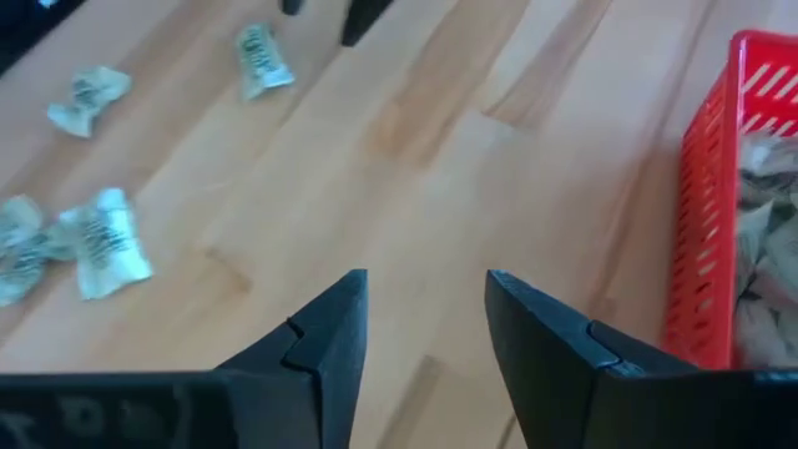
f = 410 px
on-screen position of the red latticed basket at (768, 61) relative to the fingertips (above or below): above
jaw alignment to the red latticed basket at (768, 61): right: 0.149 meters and up: 0.060 meters
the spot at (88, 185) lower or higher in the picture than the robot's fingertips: higher
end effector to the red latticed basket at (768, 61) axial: 0.091 meters
